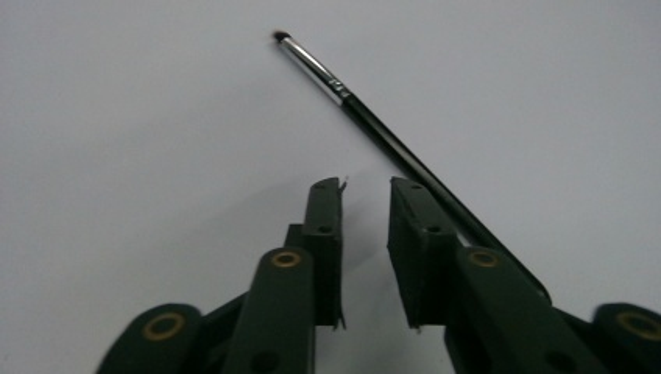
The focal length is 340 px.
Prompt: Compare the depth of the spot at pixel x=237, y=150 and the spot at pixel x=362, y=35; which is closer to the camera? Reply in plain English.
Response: The spot at pixel x=237, y=150.

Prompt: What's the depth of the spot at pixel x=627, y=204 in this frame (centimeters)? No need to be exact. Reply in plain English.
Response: Approximately 13 cm.

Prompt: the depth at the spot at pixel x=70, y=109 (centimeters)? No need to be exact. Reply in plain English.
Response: The depth is 13 cm.

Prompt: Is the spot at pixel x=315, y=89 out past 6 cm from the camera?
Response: yes

